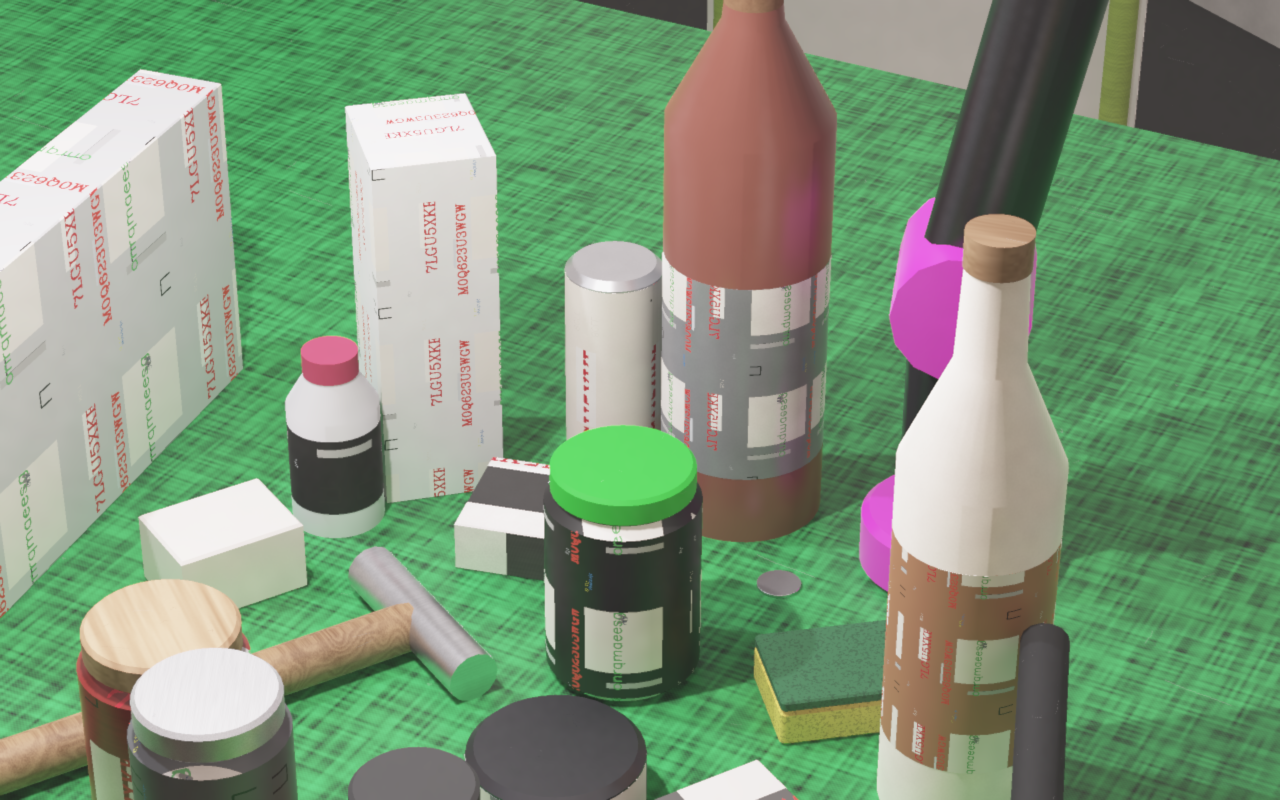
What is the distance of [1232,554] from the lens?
1.560m

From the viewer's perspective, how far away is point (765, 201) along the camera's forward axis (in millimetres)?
1461

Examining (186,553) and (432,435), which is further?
(432,435)

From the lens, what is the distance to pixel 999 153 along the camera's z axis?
139.5 centimetres

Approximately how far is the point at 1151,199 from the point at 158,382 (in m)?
0.679

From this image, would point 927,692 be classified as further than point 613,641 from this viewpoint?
No

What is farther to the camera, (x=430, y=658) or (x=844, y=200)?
(x=844, y=200)

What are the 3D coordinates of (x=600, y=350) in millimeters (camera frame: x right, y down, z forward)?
(-21, -26, 1556)

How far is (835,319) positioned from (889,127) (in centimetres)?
27.0

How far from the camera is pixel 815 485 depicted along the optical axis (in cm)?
157.9

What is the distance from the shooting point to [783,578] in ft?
5.038

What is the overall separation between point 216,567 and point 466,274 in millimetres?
202

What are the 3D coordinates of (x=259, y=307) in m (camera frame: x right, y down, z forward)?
(-0.232, -0.056, 1.783)

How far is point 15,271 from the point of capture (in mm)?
1452

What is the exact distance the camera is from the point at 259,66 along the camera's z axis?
2079mm

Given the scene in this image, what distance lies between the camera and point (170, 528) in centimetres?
150.5

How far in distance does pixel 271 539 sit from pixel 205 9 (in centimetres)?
76.4
